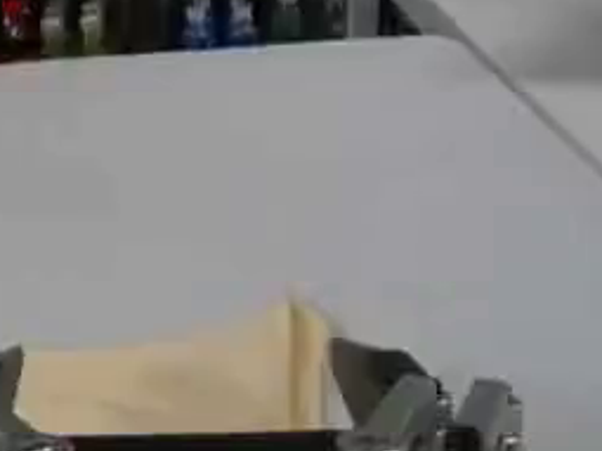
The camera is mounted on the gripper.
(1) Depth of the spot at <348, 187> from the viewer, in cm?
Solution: 44 cm
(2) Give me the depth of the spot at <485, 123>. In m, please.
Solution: 0.51 m
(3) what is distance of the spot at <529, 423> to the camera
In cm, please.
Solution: 30 cm
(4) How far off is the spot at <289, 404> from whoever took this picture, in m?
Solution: 0.30 m
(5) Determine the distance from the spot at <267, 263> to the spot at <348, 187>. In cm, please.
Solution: 9 cm
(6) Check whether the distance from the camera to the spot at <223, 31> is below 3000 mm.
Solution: yes
